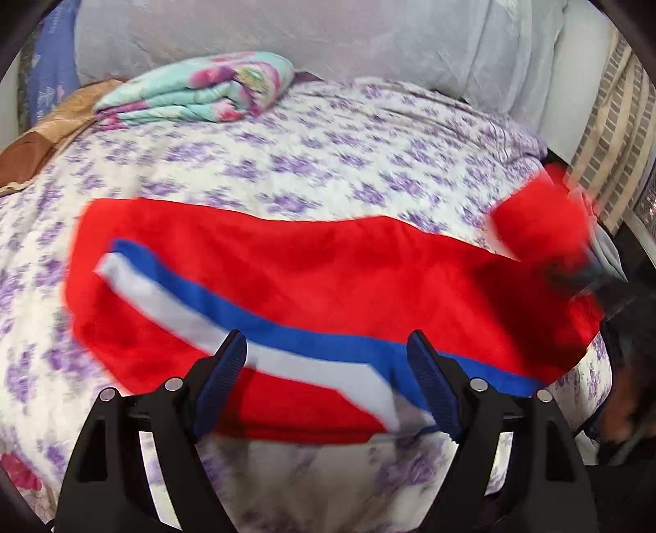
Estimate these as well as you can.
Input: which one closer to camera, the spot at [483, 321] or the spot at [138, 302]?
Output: The spot at [138, 302].
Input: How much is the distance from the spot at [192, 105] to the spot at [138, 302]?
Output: About 18.0 inches.
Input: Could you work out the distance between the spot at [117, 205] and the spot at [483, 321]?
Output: About 11.6 inches.
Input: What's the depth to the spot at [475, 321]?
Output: About 7.2 inches.
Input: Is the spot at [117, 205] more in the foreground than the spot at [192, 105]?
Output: Yes.
